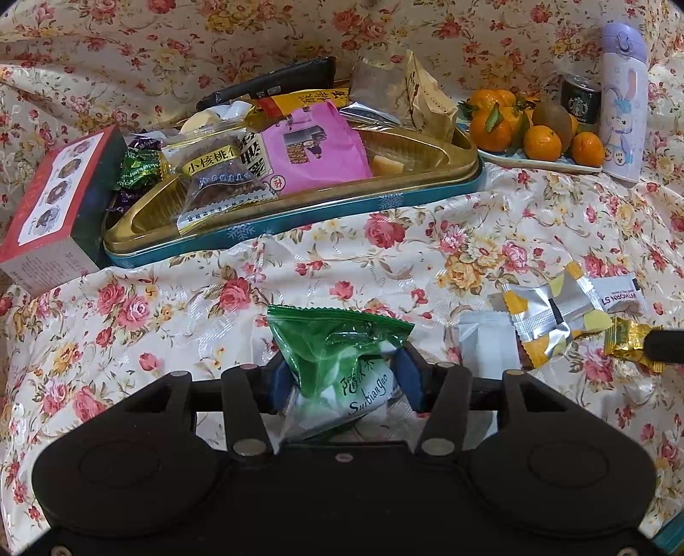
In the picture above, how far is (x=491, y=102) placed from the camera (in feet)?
0.924

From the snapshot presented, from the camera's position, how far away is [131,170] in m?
0.196

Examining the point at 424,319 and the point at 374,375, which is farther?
the point at 424,319

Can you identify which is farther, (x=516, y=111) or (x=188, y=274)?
(x=516, y=111)

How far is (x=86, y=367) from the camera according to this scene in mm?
154

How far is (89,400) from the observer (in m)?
0.140

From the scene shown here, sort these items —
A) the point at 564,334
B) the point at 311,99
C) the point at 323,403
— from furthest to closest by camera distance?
the point at 311,99 > the point at 564,334 > the point at 323,403

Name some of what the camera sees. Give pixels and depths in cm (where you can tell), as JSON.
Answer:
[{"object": "teal tin", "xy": [324, 214], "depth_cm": 19.9}, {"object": "dark can", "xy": [579, 101], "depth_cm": 26.0}, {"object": "gold candy", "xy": [629, 342]}, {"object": "green snack packet", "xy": [338, 355], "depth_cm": 12.8}, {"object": "lilac bottle", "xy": [620, 103]}, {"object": "plate", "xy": [539, 165], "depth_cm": 23.7}]

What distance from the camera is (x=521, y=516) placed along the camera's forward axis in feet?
0.120

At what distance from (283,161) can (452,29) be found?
243 millimetres

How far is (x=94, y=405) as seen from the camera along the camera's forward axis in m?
0.139

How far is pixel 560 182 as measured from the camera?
0.222m

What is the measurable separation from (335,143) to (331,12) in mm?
159

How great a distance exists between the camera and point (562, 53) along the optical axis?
0.245m

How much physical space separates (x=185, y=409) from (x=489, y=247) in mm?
201

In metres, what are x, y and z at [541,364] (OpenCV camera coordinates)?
(0.108, 0.047, 0.148)

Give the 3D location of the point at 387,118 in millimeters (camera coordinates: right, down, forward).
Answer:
(32, -123, 223)

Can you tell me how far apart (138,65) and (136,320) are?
0.270 m
